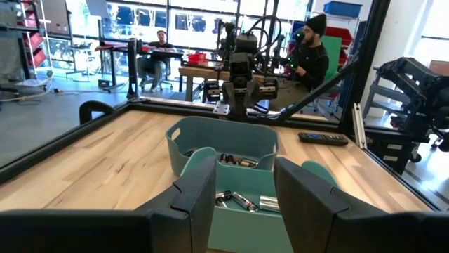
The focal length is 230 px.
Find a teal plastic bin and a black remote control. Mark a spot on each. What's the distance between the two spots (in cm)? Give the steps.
Teal plastic bin: pixel (245, 231), depth: about 25.7 cm
Black remote control: pixel (307, 137), depth: about 60.1 cm
Gap in the image plane: about 21.5 cm
Depth gap = 60.1 - 25.7 = 34.4 cm
Straight-line distance = sqrt(gap in the image plane^2 + depth gap^2) = sqrt(21.5^2 + 34.4^2) = 40.6 cm
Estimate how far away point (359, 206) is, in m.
0.061
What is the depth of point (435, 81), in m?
0.600
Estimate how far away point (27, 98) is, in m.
2.870
